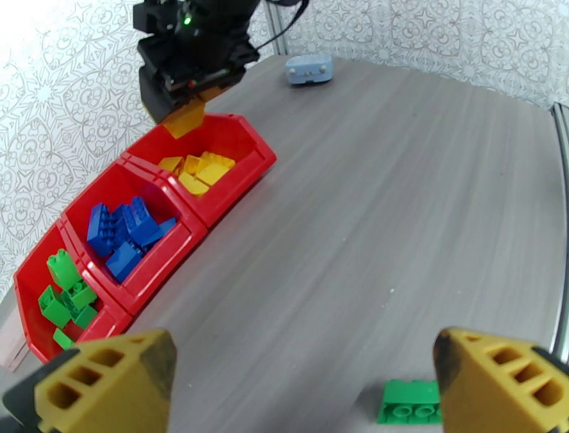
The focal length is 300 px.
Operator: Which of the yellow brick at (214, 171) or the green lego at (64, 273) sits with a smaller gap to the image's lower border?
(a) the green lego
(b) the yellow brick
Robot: a
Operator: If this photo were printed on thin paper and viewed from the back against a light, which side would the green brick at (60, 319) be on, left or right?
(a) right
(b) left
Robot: a
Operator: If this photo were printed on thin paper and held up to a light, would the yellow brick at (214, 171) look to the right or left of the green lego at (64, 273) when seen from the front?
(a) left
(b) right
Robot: b
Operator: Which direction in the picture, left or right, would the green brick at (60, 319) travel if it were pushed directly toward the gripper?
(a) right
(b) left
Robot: a
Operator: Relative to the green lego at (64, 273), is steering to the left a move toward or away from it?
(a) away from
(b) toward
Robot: b
